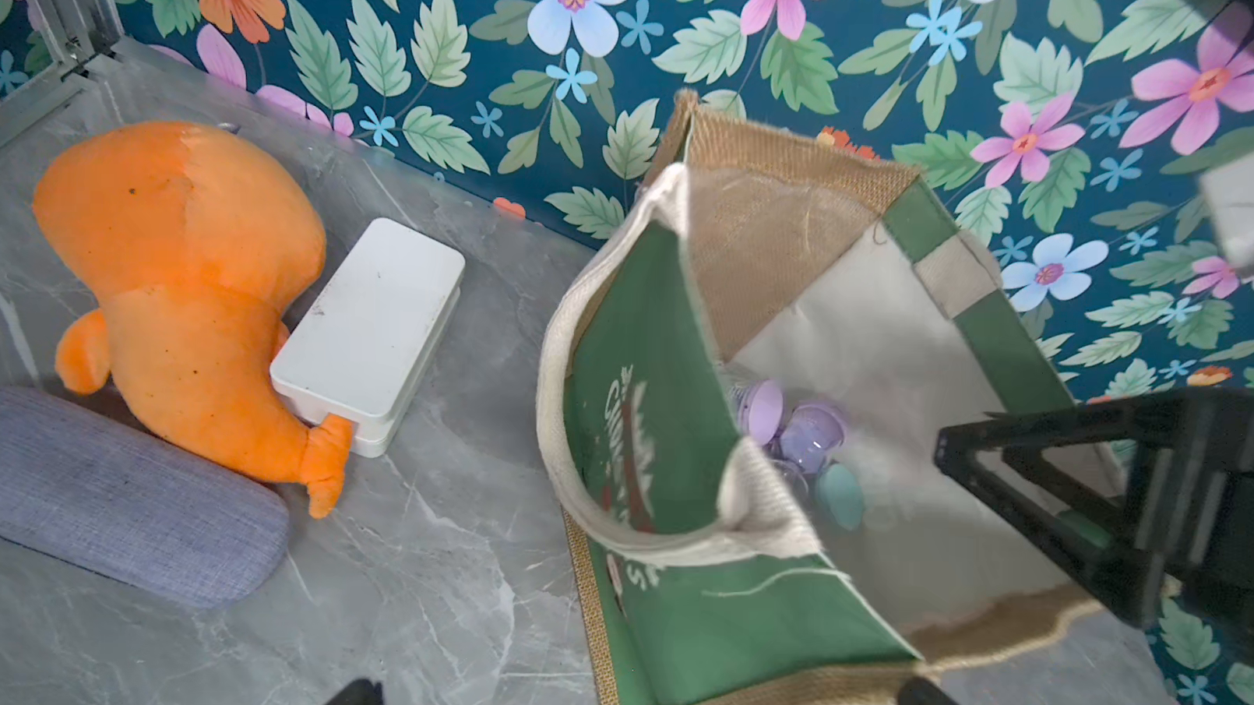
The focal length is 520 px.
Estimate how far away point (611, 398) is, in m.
0.27
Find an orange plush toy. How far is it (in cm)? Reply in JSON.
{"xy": [187, 287], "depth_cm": 27.7}
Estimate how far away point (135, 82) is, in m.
0.41
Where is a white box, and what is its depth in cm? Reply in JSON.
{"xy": [372, 327], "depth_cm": 32.6}
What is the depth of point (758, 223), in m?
0.32
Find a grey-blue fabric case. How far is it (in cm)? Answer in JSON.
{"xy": [87, 498], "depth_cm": 24.4}
